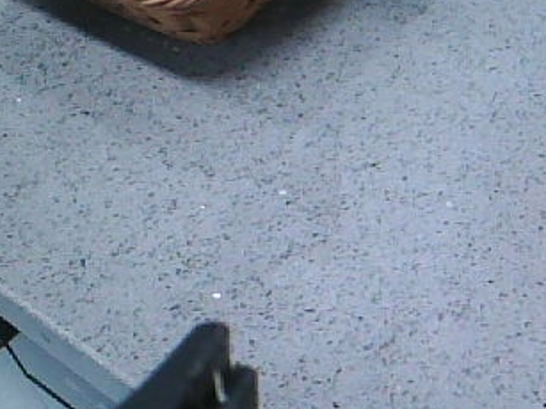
<question>How far does the surface at (93,38) lie from the point of view of this shot? A rough figure will do.</question>
<answer>526 mm</answer>
<question>From the camera, how far is the surface at (514,187)? A rough figure will do.</question>
<answer>405 mm</answer>
<question>How far off is the surface at (93,38) from the surface at (514,187)? A rough figure will do.</question>
<answer>265 mm</answer>
<question>How far is the surface at (168,123) away from the surface at (77,70)? A rough figure will do.</question>
<answer>75 mm</answer>
<question>State how much farther from the camera the surface at (168,123) is than the surface at (171,290). A rough figure will do.</question>
<answer>71 mm</answer>
<question>Which has the lower depth value, the surface at (262,329) or the surface at (77,70)?</question>
<answer>the surface at (262,329)</answer>
